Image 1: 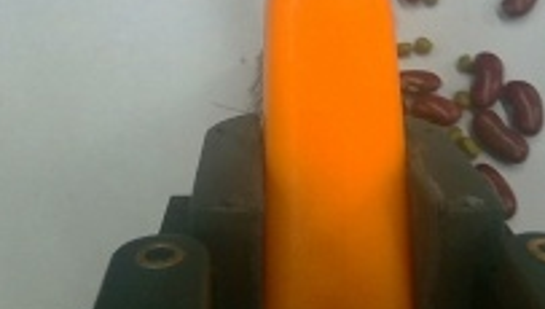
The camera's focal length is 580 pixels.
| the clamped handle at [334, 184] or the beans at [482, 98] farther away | beans |
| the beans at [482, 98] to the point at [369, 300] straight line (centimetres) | 9.4 |
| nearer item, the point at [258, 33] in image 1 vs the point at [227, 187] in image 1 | point at [227, 187] in image 1 |
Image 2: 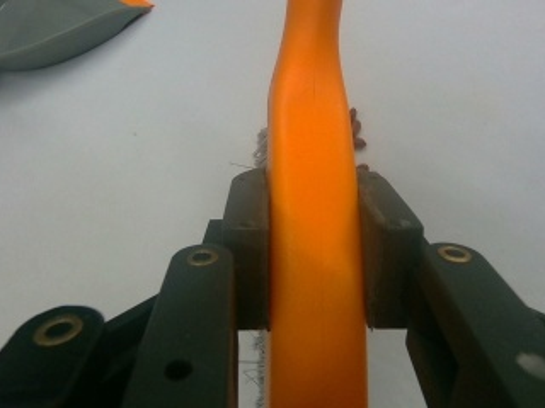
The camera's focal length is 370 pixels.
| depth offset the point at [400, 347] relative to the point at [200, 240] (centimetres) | -4.5 |
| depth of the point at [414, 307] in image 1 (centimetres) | 8.5 |
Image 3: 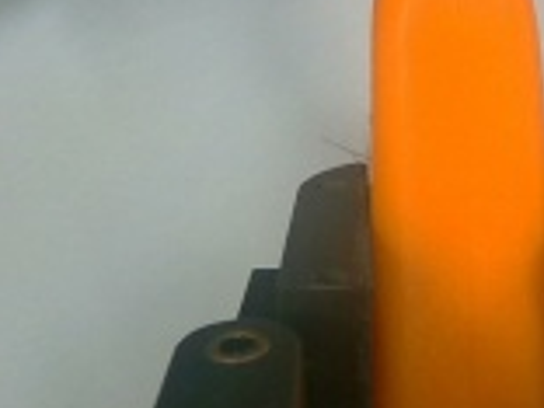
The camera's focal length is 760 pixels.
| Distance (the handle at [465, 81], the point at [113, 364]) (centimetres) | 15.5 |
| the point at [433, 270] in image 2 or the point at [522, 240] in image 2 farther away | point at [522, 240] in image 2 |
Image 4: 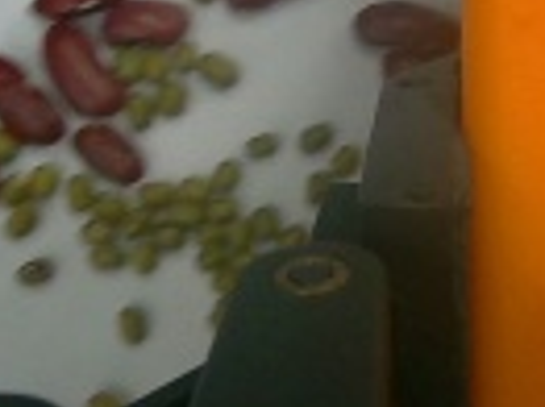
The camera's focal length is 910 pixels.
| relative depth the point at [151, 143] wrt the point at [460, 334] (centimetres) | 7.1 |
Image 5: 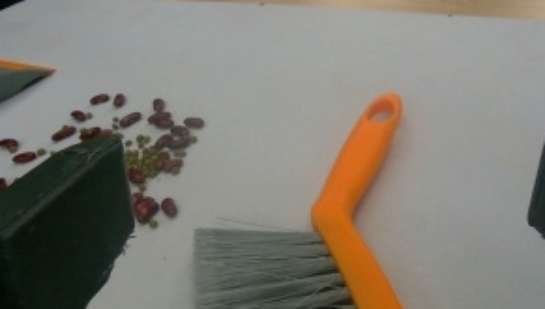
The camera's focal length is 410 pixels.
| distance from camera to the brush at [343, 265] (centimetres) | 17.6 |
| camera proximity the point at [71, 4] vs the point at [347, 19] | point at [347, 19] |
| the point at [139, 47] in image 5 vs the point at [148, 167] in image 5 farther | point at [139, 47] in image 5 |
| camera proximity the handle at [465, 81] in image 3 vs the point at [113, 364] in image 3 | handle at [465, 81] in image 3 |
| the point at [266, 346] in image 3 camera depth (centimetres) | 7.5 |
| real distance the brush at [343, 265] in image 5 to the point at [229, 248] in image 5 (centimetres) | 5.8 |
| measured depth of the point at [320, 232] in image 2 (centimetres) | 8.4 |
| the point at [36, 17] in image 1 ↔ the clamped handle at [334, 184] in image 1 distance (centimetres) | 13.6 |
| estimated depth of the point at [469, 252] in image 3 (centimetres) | 8.3 |
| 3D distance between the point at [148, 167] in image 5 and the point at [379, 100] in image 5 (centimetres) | 15.3 |
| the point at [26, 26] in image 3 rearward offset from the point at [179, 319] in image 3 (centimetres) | 5.8 |
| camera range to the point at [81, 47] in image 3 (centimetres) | 25.9 |
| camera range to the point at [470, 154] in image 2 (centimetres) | 21.5 |
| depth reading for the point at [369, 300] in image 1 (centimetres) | 8.3 |
